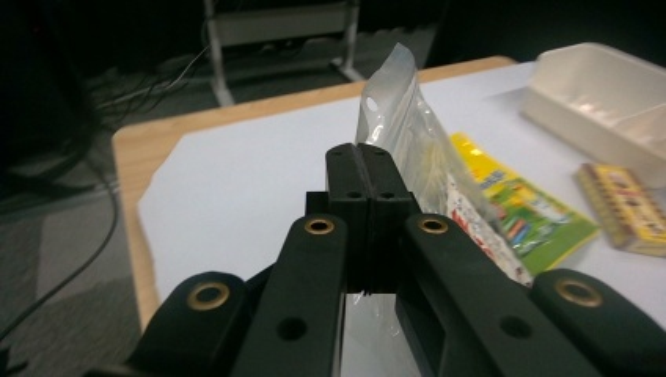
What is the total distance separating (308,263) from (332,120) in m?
0.440

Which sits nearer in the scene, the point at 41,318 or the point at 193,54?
the point at 41,318

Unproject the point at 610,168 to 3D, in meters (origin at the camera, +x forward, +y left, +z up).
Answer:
(0.421, -0.346, 0.025)

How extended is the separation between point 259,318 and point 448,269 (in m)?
0.035

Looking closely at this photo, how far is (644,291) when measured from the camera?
0.323 meters

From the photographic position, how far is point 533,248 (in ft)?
1.053

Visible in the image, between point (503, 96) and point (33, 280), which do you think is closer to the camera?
point (503, 96)

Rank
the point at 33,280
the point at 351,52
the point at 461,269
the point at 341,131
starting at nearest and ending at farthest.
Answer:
the point at 461,269 < the point at 341,131 < the point at 33,280 < the point at 351,52

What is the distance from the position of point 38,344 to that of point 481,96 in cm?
121.7

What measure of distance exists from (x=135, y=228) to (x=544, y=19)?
4.490 ft

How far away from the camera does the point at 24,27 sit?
1.042 metres

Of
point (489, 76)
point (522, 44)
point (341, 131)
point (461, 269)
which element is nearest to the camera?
point (461, 269)

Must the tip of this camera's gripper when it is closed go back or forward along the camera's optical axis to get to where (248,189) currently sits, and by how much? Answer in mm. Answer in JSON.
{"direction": "forward", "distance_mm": 268}

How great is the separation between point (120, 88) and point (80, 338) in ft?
4.270

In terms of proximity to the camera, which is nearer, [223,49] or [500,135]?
[500,135]

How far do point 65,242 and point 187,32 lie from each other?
133.6 centimetres

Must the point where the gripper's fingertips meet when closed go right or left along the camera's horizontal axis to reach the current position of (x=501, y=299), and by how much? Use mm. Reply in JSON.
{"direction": "right", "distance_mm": 23}

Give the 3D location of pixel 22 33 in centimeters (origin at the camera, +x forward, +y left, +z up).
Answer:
(104.8, 95.8, 48.0)

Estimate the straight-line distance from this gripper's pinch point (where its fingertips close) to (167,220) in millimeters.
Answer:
286

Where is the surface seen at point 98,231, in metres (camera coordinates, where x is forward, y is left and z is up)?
(1.160, 0.804, -0.147)

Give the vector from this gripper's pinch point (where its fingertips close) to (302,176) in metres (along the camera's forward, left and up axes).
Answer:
(0.291, 0.040, 0.010)

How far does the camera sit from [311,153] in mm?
431

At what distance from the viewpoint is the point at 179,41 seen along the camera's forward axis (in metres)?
1.927

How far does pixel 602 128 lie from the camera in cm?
44.2

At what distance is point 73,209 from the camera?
1219 mm

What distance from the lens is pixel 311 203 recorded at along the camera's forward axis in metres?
0.097

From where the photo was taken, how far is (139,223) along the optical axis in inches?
13.89
